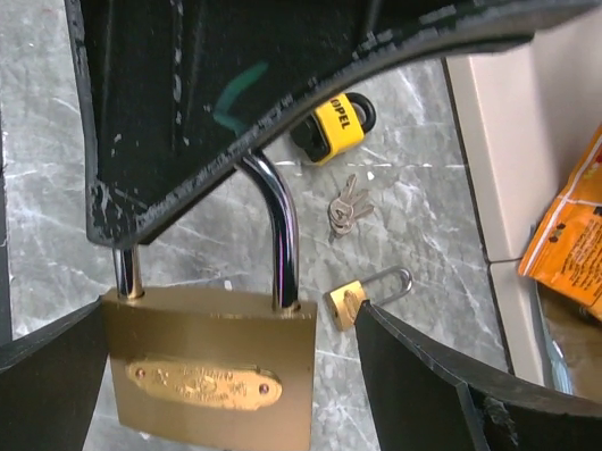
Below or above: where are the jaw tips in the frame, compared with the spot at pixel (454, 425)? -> Above
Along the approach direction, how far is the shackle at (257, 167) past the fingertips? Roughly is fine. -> Approx. 1 cm
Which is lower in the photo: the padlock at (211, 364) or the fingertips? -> The padlock at (211, 364)
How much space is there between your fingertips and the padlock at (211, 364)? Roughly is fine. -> Approx. 2 cm
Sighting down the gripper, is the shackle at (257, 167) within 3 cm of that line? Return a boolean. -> False
